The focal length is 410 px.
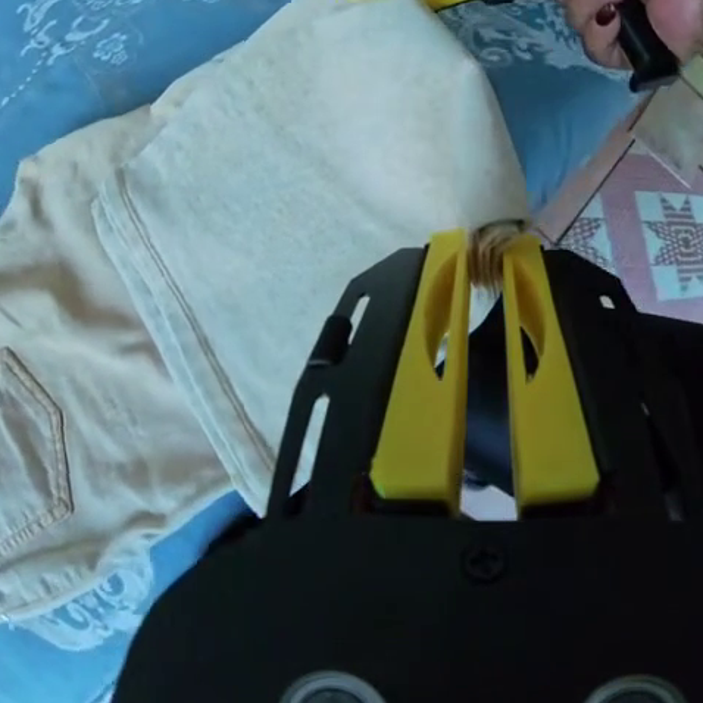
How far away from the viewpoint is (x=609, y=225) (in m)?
1.21

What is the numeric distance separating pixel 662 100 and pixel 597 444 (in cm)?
211.9

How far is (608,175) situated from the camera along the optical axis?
122.5 centimetres

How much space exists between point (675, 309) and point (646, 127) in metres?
0.82

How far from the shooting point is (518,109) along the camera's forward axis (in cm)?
43.0

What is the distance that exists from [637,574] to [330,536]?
0.04 meters

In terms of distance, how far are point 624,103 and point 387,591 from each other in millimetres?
740

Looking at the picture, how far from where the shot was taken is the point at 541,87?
1.431ft

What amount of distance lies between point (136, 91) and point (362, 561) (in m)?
0.60

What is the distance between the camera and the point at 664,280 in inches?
46.90

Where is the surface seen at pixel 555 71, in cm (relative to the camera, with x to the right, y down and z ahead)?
(26.9, -39.1, 43.9)

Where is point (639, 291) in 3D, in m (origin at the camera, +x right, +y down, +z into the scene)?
(0.982, -0.171, 1.185)

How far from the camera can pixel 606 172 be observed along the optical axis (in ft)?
4.02

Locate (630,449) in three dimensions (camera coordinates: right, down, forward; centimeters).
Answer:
(4.6, 1.9, 6.1)

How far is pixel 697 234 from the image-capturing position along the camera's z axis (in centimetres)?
120.9

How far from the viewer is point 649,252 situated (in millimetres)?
1201

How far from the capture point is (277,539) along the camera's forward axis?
0.208 ft
